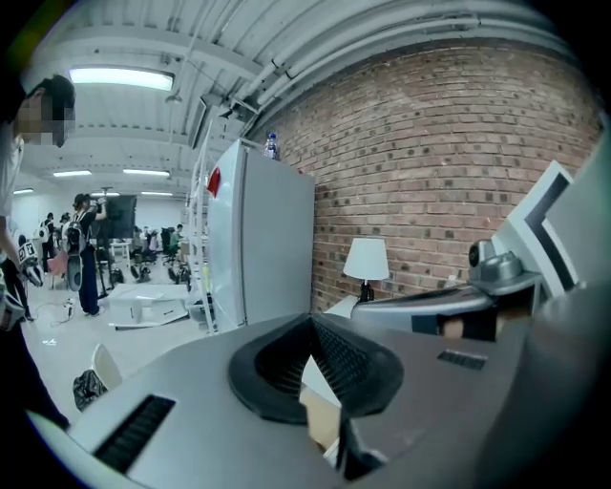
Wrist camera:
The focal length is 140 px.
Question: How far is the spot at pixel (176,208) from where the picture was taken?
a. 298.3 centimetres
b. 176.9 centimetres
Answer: a

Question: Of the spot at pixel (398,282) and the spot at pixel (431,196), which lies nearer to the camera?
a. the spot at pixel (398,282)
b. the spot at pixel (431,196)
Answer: b

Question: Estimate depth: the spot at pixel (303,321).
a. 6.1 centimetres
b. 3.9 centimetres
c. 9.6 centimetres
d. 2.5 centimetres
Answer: c

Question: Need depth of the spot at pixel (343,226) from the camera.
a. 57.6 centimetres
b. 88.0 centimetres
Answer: b

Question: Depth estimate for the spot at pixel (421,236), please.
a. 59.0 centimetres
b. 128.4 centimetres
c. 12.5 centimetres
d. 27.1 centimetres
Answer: a

